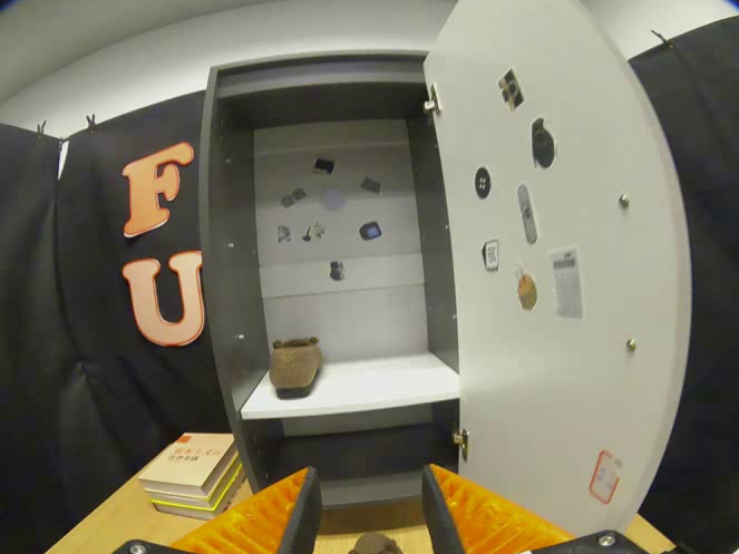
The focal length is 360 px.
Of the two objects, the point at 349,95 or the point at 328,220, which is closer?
the point at 349,95

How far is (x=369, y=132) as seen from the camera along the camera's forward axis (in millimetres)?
759

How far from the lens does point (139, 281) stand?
0.871m

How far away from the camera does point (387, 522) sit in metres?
0.495

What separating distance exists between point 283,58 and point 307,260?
454mm

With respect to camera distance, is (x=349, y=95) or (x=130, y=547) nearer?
(x=130, y=547)

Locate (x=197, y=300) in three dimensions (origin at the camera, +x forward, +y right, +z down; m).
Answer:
(0.867, -0.442, 0.059)

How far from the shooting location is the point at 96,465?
2.359 feet

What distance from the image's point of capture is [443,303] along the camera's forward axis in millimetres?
630

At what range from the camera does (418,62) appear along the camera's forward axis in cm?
50.0

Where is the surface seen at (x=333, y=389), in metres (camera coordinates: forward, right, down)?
(0.533, -0.055, 0.197)

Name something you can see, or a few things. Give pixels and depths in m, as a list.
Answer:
- white shelf (379, 387): 0.530 m
- shoe cabinet (230, 239): 0.537 m

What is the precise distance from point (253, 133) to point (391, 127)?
0.304 meters

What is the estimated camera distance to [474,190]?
0.394 m

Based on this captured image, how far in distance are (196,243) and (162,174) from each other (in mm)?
301

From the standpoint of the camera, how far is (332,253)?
74.4 cm

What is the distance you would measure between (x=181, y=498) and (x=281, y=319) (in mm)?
470

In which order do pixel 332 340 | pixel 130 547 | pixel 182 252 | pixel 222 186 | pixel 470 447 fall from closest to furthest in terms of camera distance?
pixel 130 547
pixel 470 447
pixel 222 186
pixel 332 340
pixel 182 252
